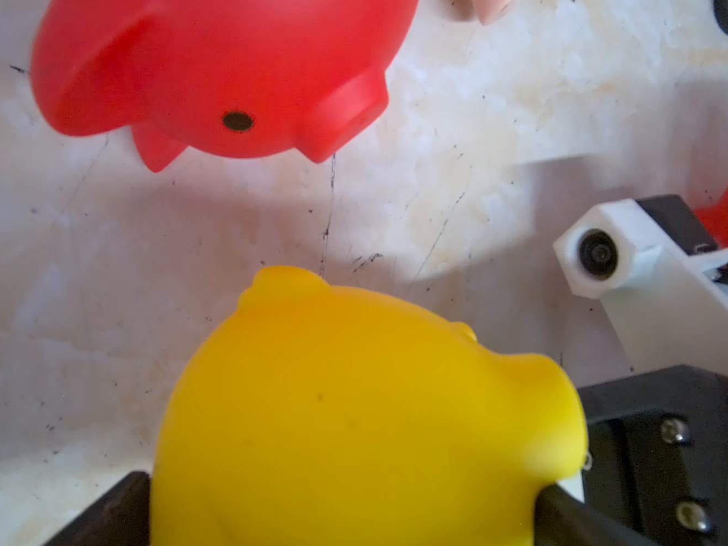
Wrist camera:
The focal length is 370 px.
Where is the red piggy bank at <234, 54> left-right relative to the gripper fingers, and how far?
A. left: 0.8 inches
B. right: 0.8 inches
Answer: A.
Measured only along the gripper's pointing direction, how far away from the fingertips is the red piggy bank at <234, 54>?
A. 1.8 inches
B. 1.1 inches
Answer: B.
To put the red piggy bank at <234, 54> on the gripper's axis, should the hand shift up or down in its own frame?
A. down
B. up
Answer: B.
